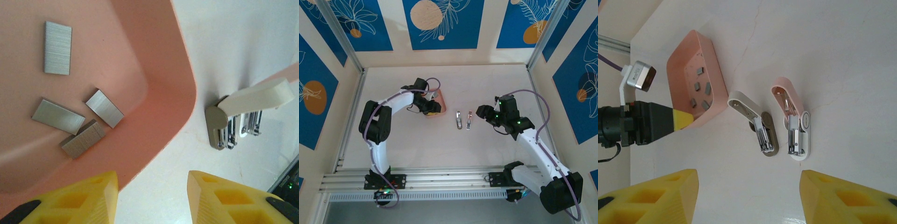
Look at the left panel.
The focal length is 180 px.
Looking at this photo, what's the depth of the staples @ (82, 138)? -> 11.7 centimetres
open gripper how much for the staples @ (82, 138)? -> 1.3 centimetres
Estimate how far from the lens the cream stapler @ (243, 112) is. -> 15.5 centimetres
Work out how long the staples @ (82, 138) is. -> 2.7 centimetres
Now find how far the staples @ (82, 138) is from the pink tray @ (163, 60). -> 7.1 centimetres
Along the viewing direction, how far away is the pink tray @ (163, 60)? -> 11.0 centimetres
